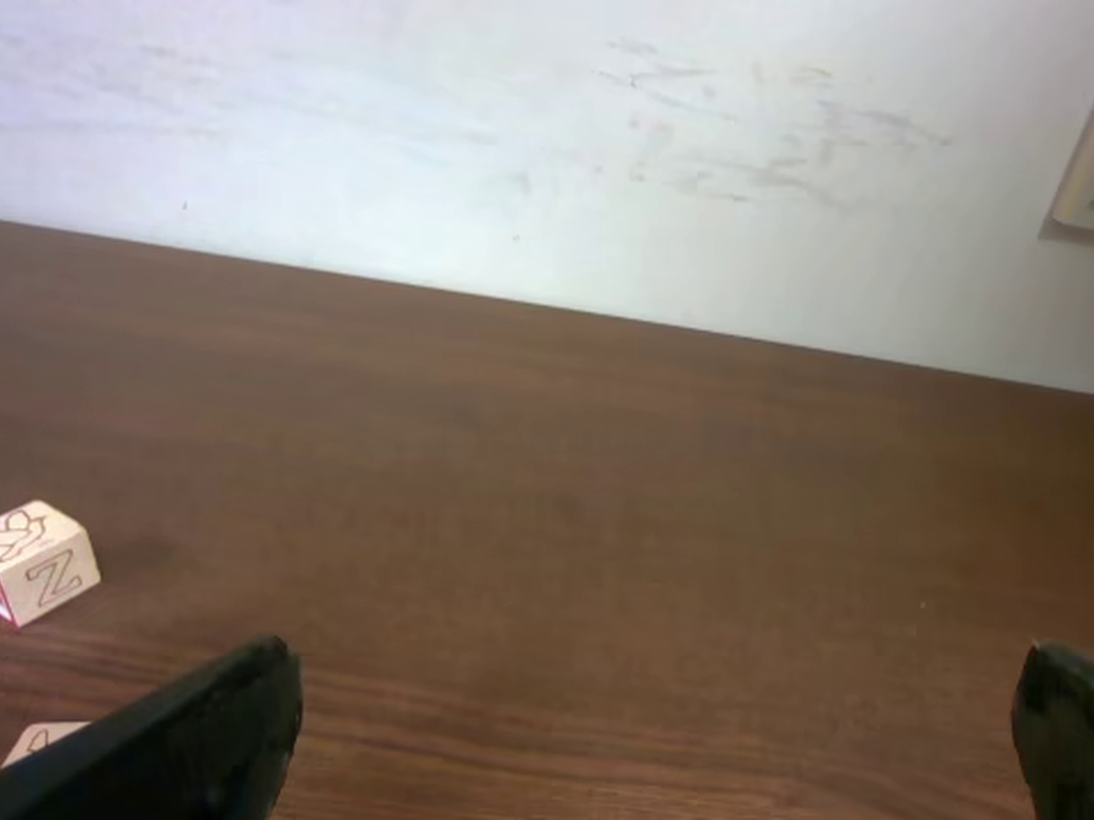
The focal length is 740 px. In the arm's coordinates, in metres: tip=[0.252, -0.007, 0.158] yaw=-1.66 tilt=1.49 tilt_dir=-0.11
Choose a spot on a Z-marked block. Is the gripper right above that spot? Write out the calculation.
Z-marked block: at (26, 556)
Spot straight below the gripper: below the picture
Offset right in the picture ≈ -0.211 m
Offset up in the picture ≈ 0.142 m
Picture right, in the arm's axes = (cos(yaw), sin(yaw)) = (cos(-1.66), sin(-1.66)) = (-0.089, -0.996)
Picture up, in the arm's axes = (-sin(yaw), cos(yaw)) = (0.996, -0.089)
Move = offset right × picture right + offset up × picture up = -0.211 × (-0.089, -0.996) + 0.142 × (0.996, -0.089) = (0.160, 0.198) m
Goal = tip + move = (0.252, -0.007) + (0.160, 0.198) = (0.412, 0.191) m
Length of the move = √(0.160² + 0.198²) = 0.255 m
Lined up (within 0.02 m)? 0.255 ≥ 0.02, so no
